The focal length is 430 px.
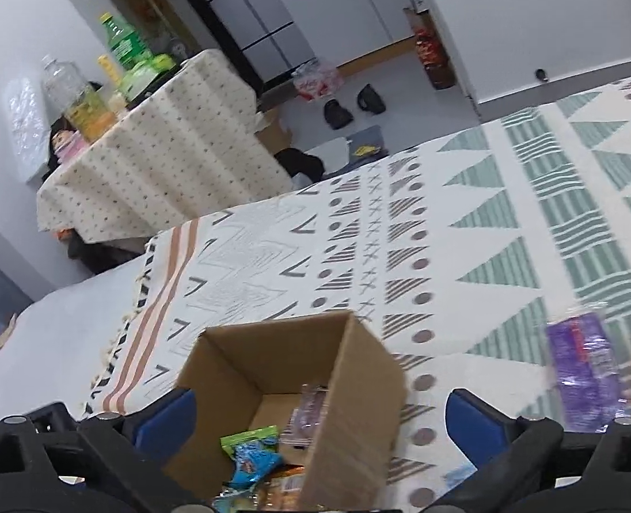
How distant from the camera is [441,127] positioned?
156.8cm

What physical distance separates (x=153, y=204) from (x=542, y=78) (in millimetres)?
1318

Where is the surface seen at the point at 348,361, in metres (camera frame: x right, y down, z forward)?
(0.020, 0.062, 0.250)

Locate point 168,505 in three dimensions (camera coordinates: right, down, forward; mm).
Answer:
(-23, 38, 55)

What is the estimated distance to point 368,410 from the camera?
25.3cm

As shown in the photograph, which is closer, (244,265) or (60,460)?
(60,460)

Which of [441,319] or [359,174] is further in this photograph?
[359,174]

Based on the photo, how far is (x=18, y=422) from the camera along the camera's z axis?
7.5 cm

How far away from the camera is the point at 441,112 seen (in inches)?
64.93

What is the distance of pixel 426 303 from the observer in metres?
0.382

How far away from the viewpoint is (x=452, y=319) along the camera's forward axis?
352mm

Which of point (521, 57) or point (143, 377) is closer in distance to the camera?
point (143, 377)

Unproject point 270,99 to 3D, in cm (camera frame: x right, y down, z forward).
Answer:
(-34.2, -119.6, 310.5)

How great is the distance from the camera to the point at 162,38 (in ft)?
9.248

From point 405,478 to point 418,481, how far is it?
1.1 cm

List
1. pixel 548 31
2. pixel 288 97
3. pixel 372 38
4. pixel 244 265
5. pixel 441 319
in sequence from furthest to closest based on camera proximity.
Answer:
1. pixel 288 97
2. pixel 372 38
3. pixel 548 31
4. pixel 244 265
5. pixel 441 319

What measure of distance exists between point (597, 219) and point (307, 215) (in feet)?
1.299

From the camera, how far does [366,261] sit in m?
0.482

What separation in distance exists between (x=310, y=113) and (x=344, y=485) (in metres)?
2.376

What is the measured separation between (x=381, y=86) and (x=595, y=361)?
7.137ft

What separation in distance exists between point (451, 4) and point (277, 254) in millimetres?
1142

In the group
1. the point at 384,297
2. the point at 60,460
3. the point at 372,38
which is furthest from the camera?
the point at 372,38

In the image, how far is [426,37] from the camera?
1.703 m
